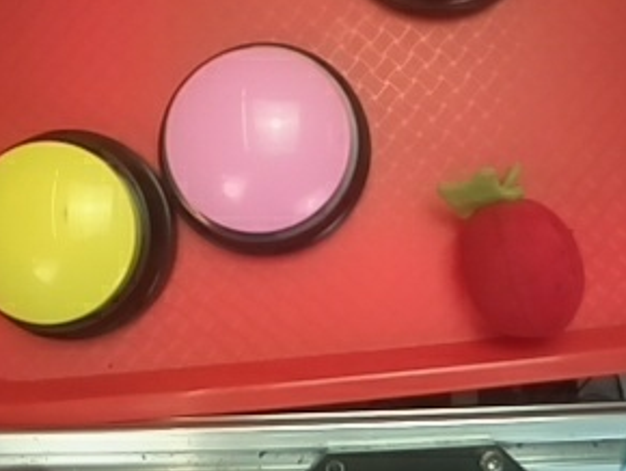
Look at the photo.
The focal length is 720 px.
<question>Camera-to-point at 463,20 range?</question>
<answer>30.9 cm</answer>
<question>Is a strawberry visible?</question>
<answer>yes</answer>
